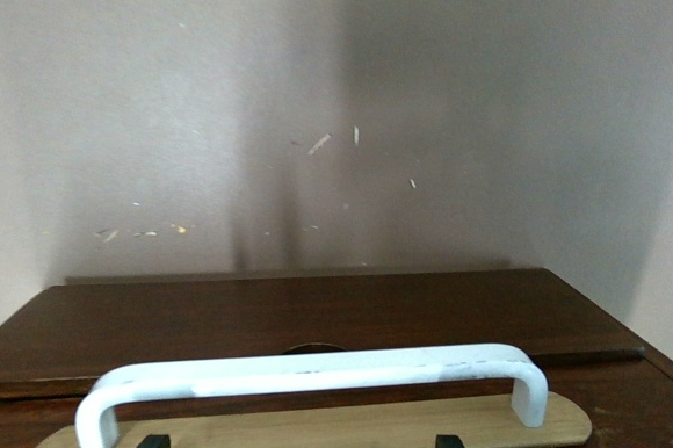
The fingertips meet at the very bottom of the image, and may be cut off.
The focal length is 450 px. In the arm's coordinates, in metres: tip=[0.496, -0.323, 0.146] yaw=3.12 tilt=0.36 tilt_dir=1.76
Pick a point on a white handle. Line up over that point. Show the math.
White handle: at (419, 365)
Spot straight below the gripper: (303, 446)
Gap right in the picture ≈ 0.041 m
Gap up in the picture ≈ 0.032 m
Picture right, in the arm's axes = (cos(yaw), sin(yaw)) = (cos(3.12), sin(3.12)) = (-1.000, 0.022)
Picture up, in the arm's axes = (-sin(yaw), cos(yaw)) = (-0.022, -1.000)
Move = gap right × picture right + gap up × picture up = 0.041 × (-1.000, 0.022) + 0.032 × (-0.022, -1.000) = (-0.042, -0.031) m
New position = tip + move = (0.496, -0.323) + (-0.042, -0.031) = (0.454, -0.354) m
Length of the move = √((-0.042)² + (-0.031)²) = 0.052 m
Lined up already (within 0.02 m)? 0.052 ≥ 0.02, so no
